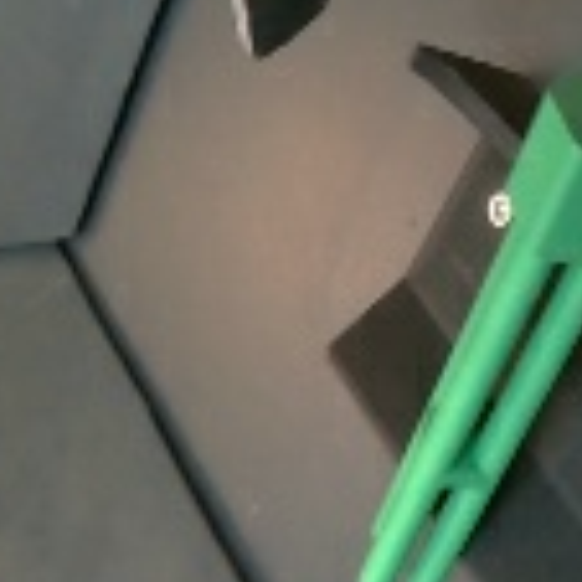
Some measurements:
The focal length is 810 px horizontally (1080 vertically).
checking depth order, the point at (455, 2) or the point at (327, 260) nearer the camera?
The point at (455, 2), by the look of it.
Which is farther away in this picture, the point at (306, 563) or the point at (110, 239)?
My answer is the point at (110, 239).
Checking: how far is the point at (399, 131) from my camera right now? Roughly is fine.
It's about 13 inches away.
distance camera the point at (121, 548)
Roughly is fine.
It's 16 inches away.
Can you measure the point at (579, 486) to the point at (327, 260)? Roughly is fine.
It comes to 5 inches.
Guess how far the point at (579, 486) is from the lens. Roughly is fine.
Close to 11 inches.
